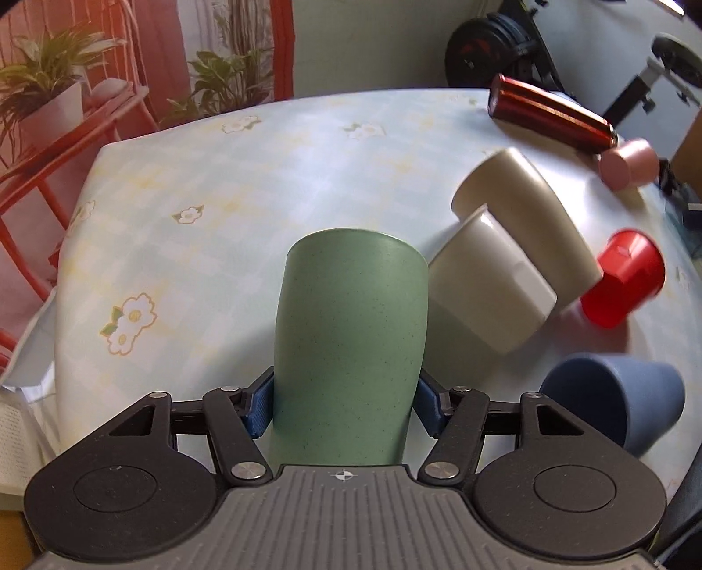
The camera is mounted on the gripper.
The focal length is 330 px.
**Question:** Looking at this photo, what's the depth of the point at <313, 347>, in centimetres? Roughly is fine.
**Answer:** Roughly 11cm

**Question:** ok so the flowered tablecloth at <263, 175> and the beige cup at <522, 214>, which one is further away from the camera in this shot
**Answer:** The flowered tablecloth

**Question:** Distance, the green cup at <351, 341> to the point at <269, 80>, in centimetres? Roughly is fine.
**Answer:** Roughly 95cm

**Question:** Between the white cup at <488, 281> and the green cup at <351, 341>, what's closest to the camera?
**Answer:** The green cup

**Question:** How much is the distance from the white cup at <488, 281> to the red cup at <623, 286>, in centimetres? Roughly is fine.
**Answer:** Roughly 12cm

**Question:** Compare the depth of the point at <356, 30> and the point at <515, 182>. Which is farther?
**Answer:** The point at <356, 30>

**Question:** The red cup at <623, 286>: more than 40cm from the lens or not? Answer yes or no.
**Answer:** No

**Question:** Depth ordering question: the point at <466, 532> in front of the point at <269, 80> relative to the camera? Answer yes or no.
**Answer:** Yes

